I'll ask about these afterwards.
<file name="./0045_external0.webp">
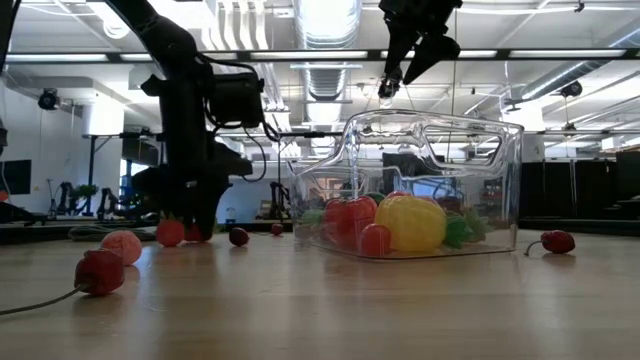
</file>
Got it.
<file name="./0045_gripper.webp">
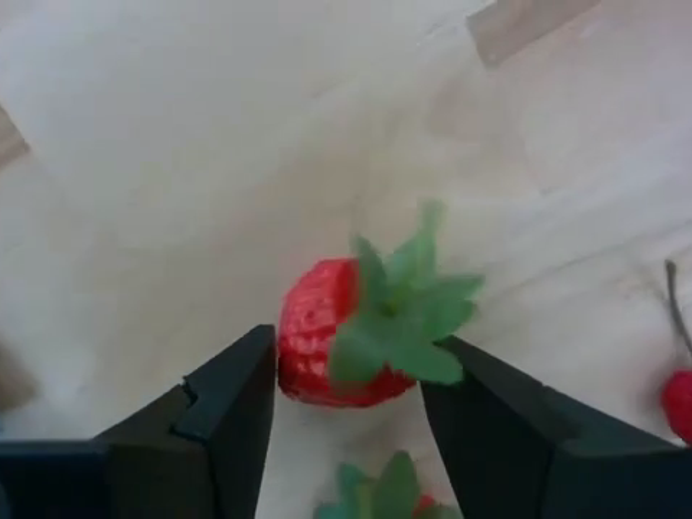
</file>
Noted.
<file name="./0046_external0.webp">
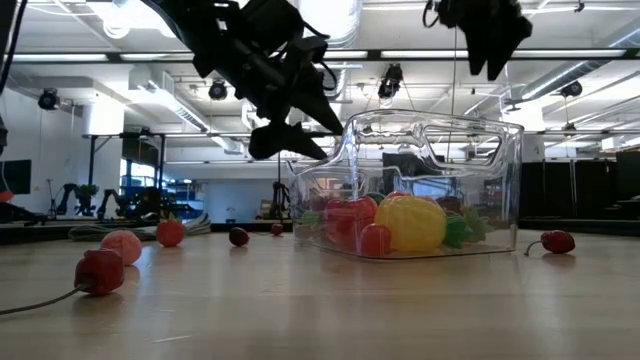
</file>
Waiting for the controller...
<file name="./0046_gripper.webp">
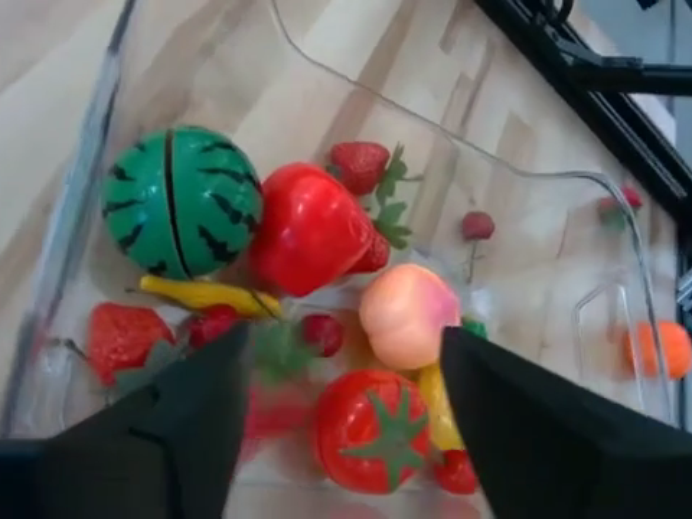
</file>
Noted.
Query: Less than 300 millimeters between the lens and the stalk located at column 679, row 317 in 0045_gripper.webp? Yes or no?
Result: yes
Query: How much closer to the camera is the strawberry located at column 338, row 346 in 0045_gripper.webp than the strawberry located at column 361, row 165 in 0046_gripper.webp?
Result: 182 millimeters
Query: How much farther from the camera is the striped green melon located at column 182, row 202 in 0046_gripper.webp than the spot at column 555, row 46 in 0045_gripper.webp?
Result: 53 millimeters
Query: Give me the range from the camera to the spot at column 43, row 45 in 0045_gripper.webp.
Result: 92 millimeters
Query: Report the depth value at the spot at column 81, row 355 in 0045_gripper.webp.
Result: 106 millimeters
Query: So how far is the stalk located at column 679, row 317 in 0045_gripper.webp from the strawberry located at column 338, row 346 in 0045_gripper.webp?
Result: 95 millimeters
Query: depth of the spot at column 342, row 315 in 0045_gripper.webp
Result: 90 millimeters
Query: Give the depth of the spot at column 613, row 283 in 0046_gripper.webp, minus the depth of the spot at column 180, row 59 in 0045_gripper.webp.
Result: 349 millimeters
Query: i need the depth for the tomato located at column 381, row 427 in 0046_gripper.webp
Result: 193 millimeters
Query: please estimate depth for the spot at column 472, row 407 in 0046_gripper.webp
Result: 92 millimeters
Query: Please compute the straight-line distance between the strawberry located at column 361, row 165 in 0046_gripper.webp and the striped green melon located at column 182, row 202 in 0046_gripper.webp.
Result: 131 millimeters
